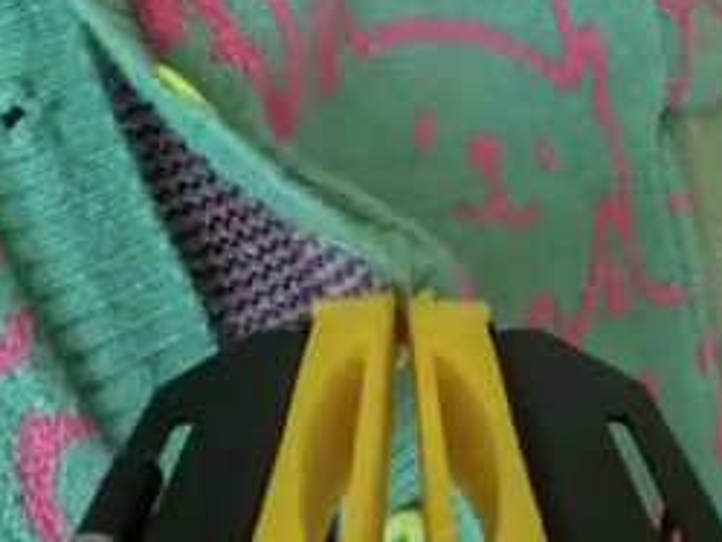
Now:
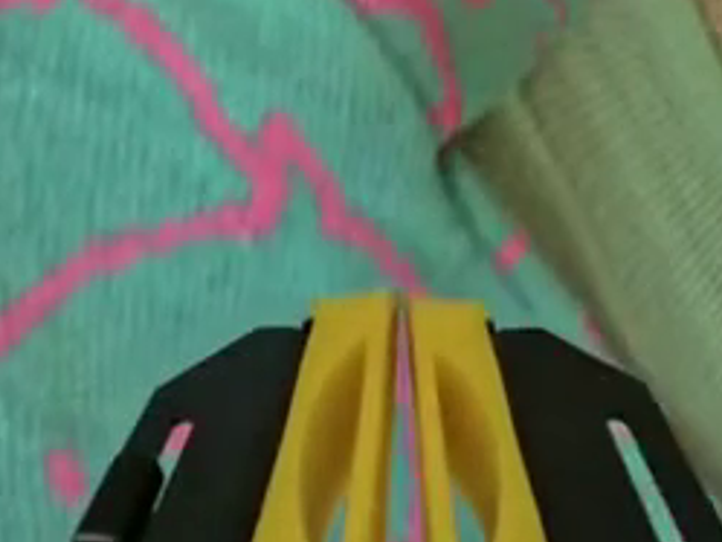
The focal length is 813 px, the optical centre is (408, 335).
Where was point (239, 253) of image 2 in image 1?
[547, 88]
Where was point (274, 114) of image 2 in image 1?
[593, 25]
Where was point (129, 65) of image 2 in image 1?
out of view
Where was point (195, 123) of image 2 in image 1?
[555, 1]
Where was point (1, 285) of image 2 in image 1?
[436, 7]
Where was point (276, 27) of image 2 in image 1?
out of view
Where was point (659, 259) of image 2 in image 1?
out of view
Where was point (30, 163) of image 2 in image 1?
out of view
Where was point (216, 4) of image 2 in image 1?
out of view
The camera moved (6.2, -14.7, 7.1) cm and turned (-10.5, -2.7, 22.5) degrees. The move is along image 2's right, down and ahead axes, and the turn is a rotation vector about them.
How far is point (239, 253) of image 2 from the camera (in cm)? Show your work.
Match in image 1: (547, 88)
Lens distortion: too large to triangulate
Estimated depth ≈ 21.2 cm
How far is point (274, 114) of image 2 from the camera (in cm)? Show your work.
Match in image 1: (593, 25)
Lens distortion: too large to triangulate
Estimated depth ≈ 21.7 cm
